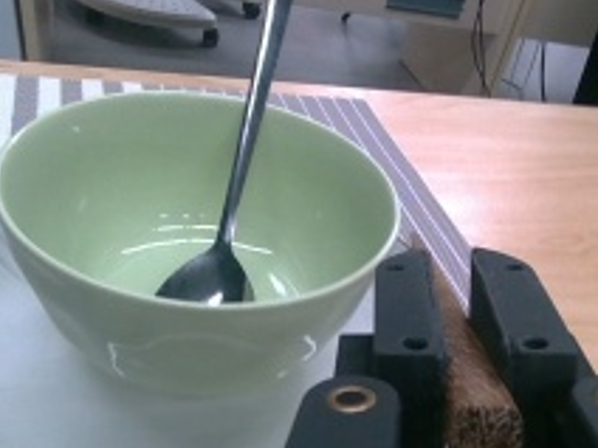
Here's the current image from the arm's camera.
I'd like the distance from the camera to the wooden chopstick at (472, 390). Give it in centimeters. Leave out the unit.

7.6

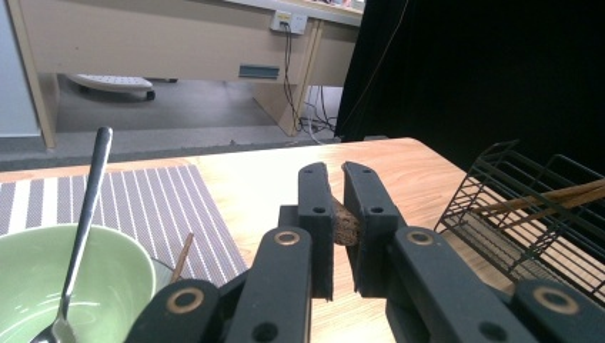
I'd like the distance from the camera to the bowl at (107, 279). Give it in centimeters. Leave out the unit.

22.3

